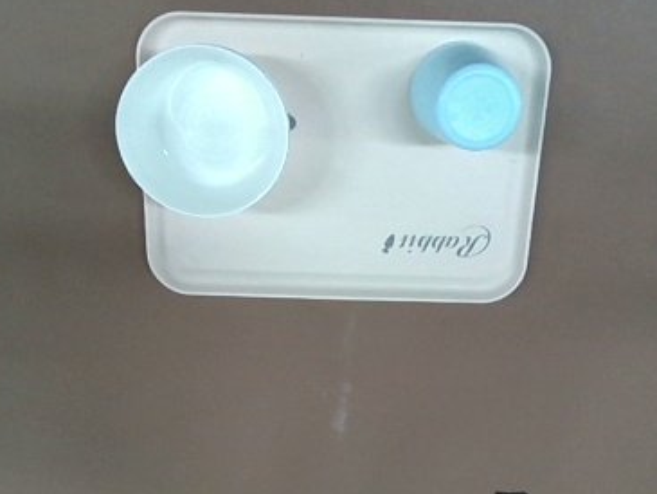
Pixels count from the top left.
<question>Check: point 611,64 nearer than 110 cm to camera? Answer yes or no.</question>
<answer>yes</answer>
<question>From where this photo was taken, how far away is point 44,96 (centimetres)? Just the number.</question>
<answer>53.0</answer>
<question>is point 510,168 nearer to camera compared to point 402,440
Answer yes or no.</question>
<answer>yes</answer>
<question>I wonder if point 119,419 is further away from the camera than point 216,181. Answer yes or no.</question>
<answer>yes</answer>
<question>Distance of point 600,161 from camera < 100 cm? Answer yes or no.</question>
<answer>yes</answer>
